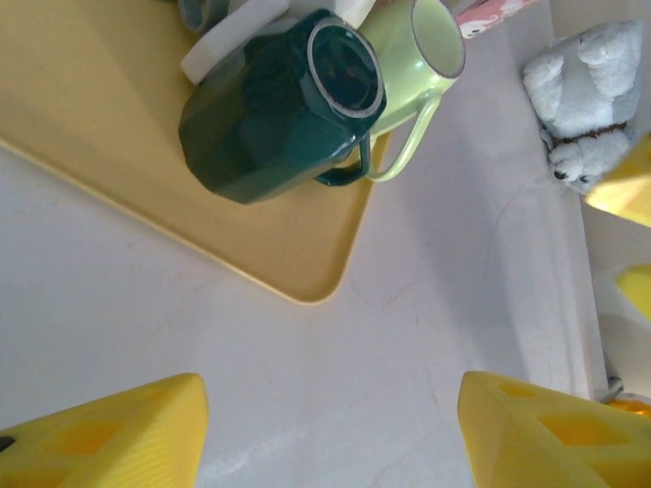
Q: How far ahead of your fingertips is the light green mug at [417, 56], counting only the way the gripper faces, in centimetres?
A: About 19.8 cm.
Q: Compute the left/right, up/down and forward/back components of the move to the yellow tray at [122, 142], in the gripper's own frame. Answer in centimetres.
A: Left by 11.9 cm, then up by 2.6 cm, then forward by 15.9 cm.
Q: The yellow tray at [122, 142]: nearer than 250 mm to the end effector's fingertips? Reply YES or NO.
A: YES.
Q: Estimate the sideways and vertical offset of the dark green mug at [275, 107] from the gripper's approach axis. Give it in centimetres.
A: Left by 2.6 cm, then up by 4.9 cm.
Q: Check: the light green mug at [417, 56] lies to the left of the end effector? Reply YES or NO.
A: NO.
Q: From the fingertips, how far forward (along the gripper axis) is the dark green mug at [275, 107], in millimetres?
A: About 122 mm.
